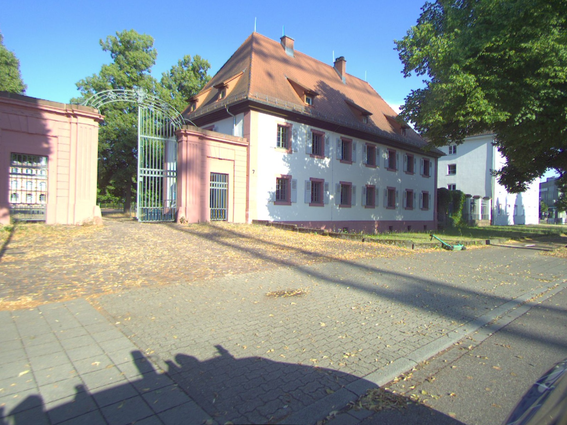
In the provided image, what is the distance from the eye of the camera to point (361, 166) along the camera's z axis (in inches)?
1019

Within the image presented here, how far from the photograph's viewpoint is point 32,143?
40.0 feet

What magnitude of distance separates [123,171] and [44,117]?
725 inches

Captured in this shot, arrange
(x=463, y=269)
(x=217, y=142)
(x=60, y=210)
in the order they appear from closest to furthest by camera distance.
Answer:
(x=463, y=269), (x=60, y=210), (x=217, y=142)

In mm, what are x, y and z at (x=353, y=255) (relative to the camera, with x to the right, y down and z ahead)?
(1946, 1160, 10074)

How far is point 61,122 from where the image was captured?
12809mm

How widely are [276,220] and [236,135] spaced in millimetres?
5094

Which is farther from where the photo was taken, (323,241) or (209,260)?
(323,241)

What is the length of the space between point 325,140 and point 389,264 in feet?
49.2

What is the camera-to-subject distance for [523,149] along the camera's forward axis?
820 inches

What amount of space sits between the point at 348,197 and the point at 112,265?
786 inches

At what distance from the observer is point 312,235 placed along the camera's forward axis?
49.4 ft

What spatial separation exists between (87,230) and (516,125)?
18.9m

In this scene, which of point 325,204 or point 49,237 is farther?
point 325,204

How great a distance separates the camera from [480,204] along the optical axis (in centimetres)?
4321

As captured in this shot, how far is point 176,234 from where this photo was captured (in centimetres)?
1207

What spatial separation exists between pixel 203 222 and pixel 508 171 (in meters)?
23.3

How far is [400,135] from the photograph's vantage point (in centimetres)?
2932

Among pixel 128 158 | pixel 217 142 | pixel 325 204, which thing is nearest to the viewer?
pixel 217 142

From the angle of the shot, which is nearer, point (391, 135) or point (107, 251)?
point (107, 251)

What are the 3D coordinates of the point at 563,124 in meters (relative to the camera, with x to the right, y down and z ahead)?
(11.37, -3.47, 15.01)

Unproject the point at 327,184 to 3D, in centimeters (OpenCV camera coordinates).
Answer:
(284, -175, 2317)

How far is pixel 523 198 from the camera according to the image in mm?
55235
